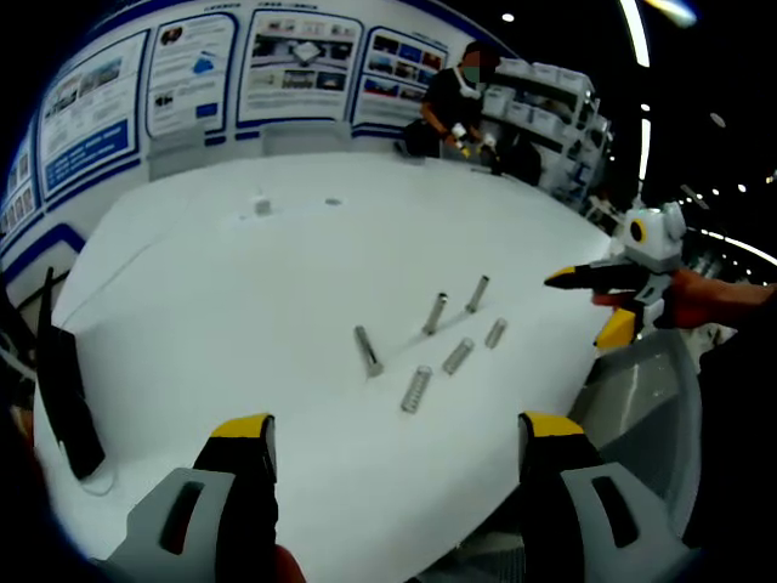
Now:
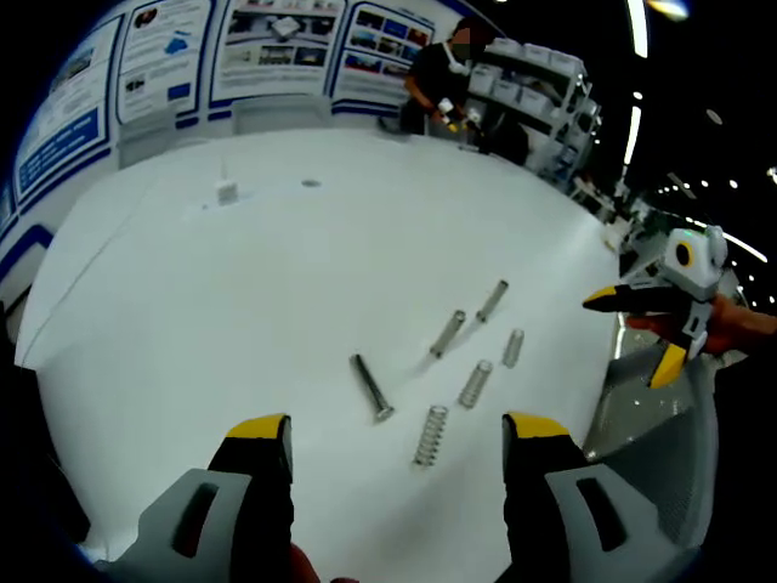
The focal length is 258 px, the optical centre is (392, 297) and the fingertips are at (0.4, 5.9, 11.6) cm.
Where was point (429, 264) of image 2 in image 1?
[429, 266]
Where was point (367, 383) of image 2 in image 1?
[365, 348]
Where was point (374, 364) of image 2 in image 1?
[373, 336]
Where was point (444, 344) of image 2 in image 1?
[434, 324]
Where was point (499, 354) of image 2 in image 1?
[483, 336]
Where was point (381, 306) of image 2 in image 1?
[385, 296]
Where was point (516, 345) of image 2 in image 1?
[498, 330]
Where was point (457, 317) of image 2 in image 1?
[441, 298]
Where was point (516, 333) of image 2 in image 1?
[500, 321]
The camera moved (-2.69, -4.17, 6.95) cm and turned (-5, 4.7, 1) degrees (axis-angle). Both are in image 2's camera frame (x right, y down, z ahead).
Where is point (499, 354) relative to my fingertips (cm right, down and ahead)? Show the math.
Match in image 1: (483, 336)
Lens distortion: small
With the camera's turn undone = (483, 336) rotated by (5, -4.7, -1) degrees = (460, 311)
Disparity in y = 311 - 354 = -43 px
Pixels from centre = 311 - 297 = 14 px
Depth = (focal length * move down - pixels from centre * move ahead) / disparity = (258 * (-4.17) - 14 * 6.95) / (-43) = (-1075.86 - 97.3) / (-43) = -1173.16 / (-43) = 27.3 cm
Right of the camera ~ 12.3 cm
Down from the camera ~ 6.5 cm
From the fingertips = (right, down, depth) - fingertips = (12.3, 6.5, 27.3) - (0.4, 5.9, 11.6) = (11.9, 0.6, 15.7) cm
Between the fingers? no
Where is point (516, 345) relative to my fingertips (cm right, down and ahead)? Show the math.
Match in image 1: (498, 330)
Lens distortion: too large to triangulate
Estimated depth ~ 27.2 cm
Right of the camera ~ 14.4 cm
Down from the camera ~ 5.6 cm
From the fingertips = (right, down, depth) - fingertips = (14.4, 5.6, 27.2) - (0.4, 5.9, 11.6) = (14.0, -0.3, 15.6) cm
Between the fingers? no
